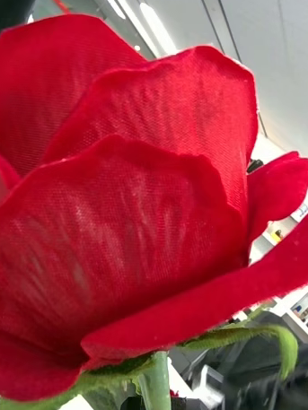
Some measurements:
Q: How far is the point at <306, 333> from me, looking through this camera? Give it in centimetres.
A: 468.8 cm.
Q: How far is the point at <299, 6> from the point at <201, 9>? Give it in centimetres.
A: 172.5 cm.
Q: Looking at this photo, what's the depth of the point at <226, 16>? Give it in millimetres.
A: 4293 mm.
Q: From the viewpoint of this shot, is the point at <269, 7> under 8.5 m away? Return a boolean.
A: True
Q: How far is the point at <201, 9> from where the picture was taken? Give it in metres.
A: 4.620 m.
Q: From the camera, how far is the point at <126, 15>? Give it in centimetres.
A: 646.0 cm.
